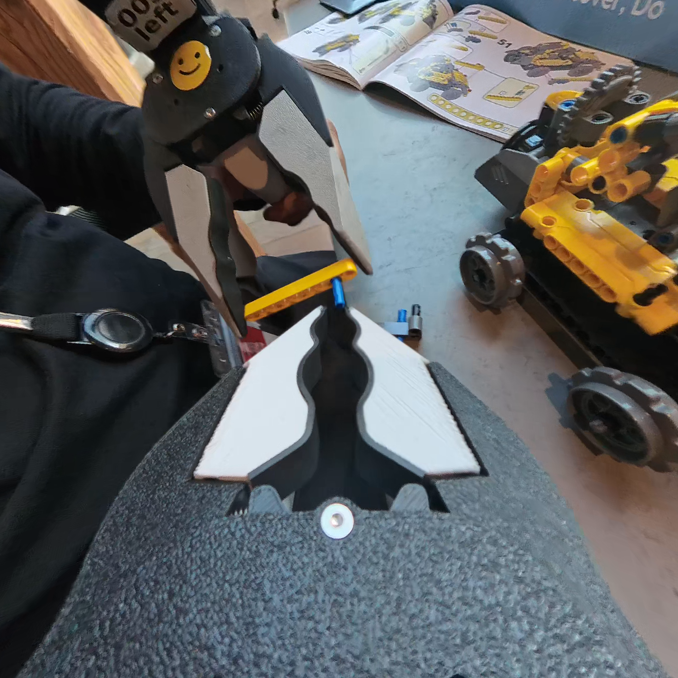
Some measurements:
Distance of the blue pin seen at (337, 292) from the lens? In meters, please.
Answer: 0.137 m.
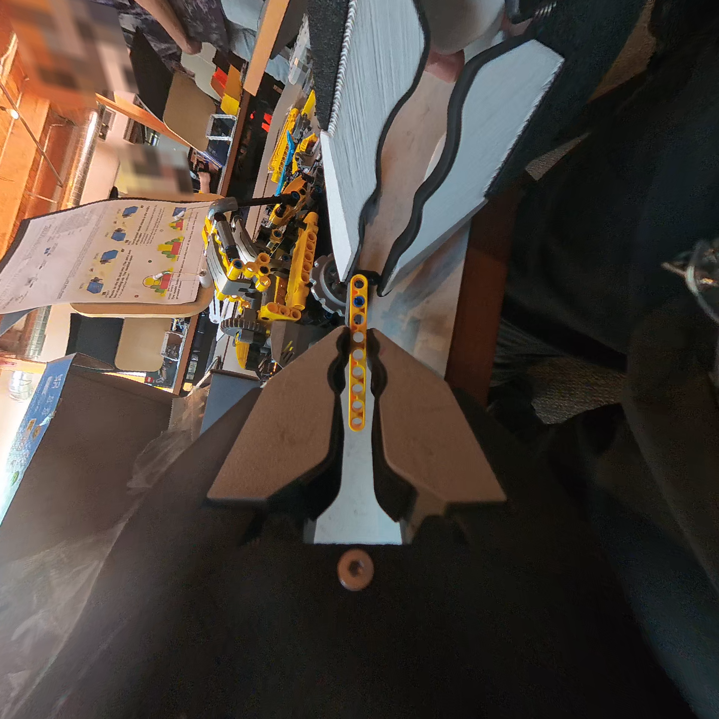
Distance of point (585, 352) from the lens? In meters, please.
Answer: 0.250 m.
